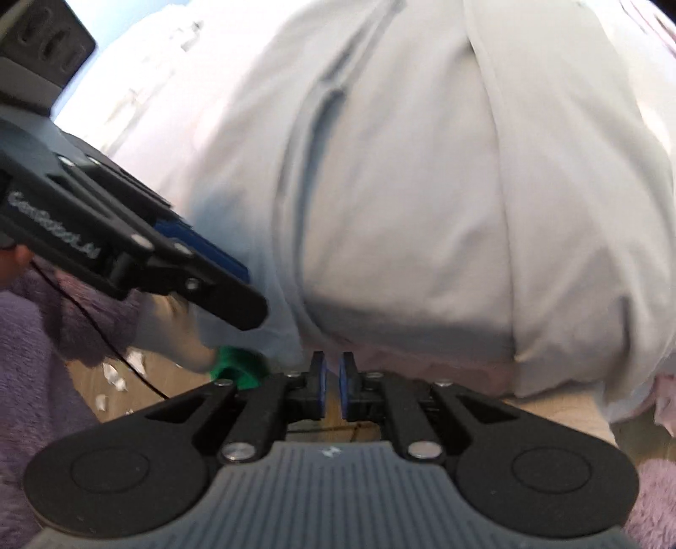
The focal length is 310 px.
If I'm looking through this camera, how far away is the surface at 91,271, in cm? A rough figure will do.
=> Approximately 8 cm.
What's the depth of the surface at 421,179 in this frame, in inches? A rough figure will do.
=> Approximately 5 in.
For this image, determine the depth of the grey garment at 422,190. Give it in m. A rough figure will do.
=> Approximately 0.14 m.
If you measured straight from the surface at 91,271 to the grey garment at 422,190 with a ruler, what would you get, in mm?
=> Approximately 135 mm.
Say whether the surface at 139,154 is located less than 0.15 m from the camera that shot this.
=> No.
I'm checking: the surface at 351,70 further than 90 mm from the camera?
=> Yes.
